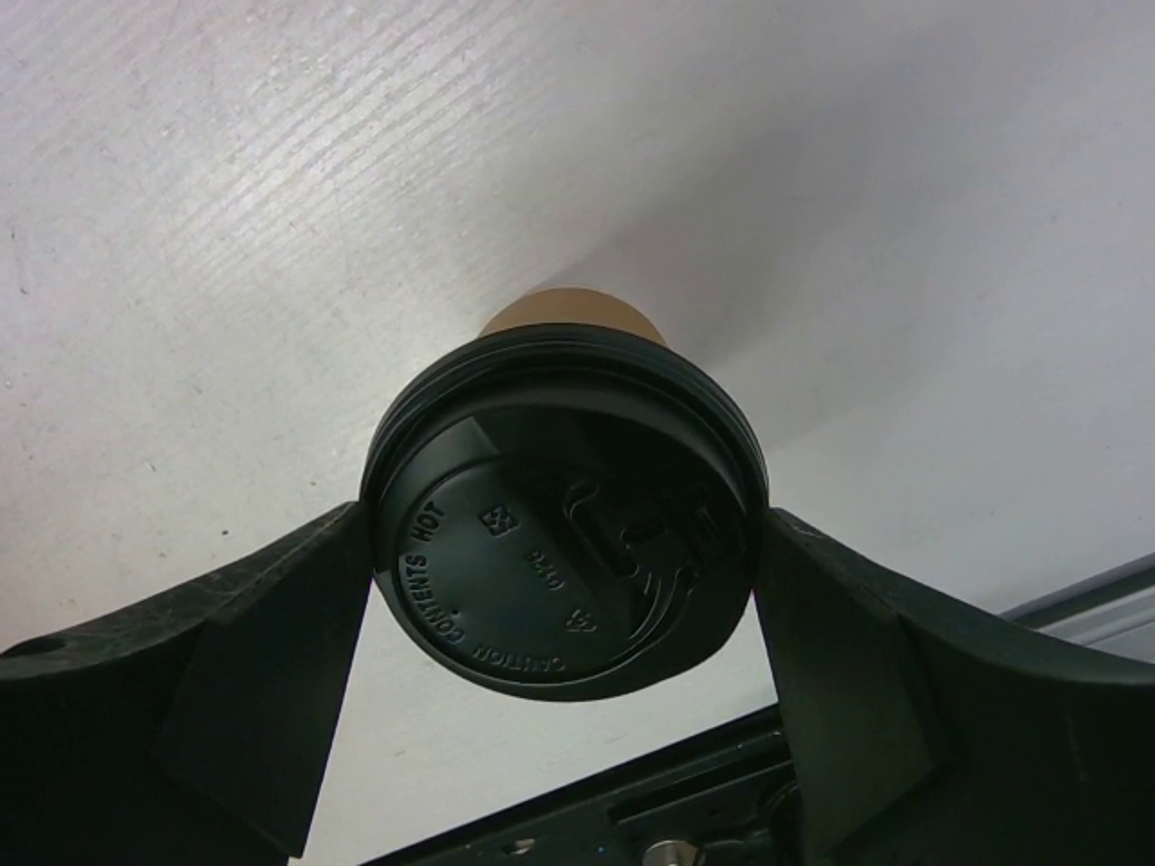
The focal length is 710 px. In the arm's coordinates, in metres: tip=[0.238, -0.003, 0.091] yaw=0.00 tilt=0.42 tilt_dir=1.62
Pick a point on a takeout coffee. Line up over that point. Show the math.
Takeout coffee: at (563, 524)
Spot straight below the gripper: (559, 519)
Error right in the picture ≈ 0.001 m
Error up in the picture ≈ 0.006 m
Picture right, in the arm's axes = (cos(yaw), sin(yaw)) = (cos(0.00), sin(0.00)) = (1.000, 0.000)
Picture up, in the arm's axes = (-sin(yaw), cos(yaw)) = (0.000, 1.000)
Move = error right · picture right + error up · picture up = 0.001 · (1.000, 0.000) + 0.006 · (0.000, 1.000) = (0.001, 0.006) m
Target = tip + move = (0.238, -0.003) + (0.001, 0.006) = (0.239, 0.003) m
Distance to move = √(0.001² + 0.006²) = 0.006 m
Lined up already (within 0.02 m)? 0.006 < 0.02, so yes
